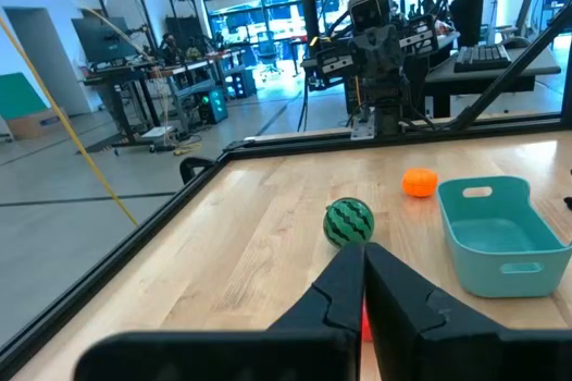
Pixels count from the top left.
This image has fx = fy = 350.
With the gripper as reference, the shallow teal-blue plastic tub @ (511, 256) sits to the right.
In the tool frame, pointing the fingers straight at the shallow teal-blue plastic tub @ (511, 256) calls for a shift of 13.9 cm right and 9.0 cm down.
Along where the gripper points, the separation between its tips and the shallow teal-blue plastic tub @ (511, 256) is 16.3 cm.
